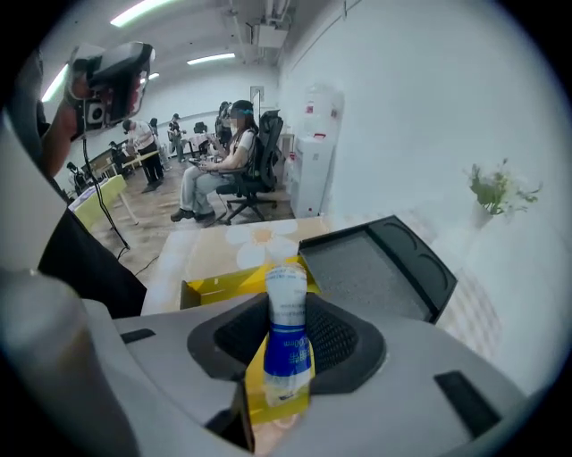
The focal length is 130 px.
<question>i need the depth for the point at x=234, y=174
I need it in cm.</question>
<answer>102.7 centimeters</answer>
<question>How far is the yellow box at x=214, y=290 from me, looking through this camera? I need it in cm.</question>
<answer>20.1 centimeters</answer>
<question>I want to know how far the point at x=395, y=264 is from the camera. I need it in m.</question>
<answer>0.188 meters</answer>
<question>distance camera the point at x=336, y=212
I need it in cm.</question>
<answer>118.5 centimeters</answer>
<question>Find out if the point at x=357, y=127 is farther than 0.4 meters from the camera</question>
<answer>yes</answer>
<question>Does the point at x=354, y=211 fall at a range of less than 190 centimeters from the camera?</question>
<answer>yes</answer>
